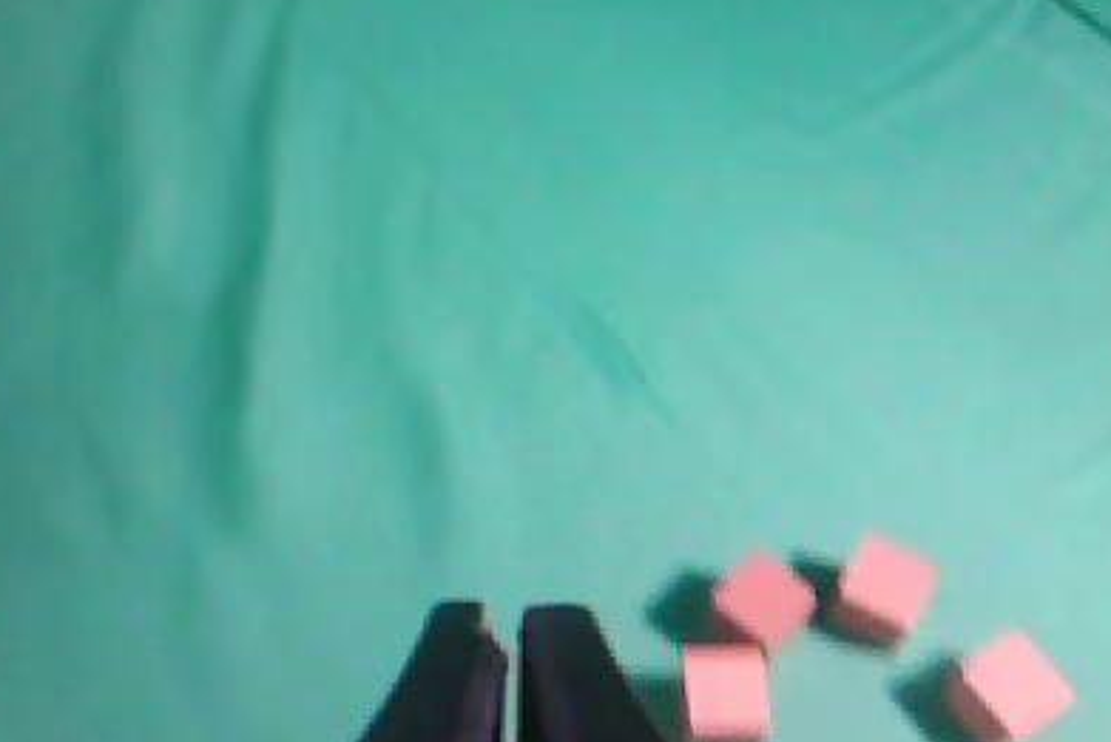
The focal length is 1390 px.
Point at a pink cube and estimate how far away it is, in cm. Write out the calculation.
Position in the image: (1010, 692)
Opposite edges: (960, 723), (1050, 663)
Span in the image = √((1050 − 960)² + (723 − 663)²) = 108 px
Real span ≈ 4.0 cm
Distance from the camera = focal length × real span ÷ span in the image = 1390 × 4.0 ÷ 108 = 51.5 cm
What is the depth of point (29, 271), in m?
0.70
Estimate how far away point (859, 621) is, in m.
0.55
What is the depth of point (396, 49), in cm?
80.3
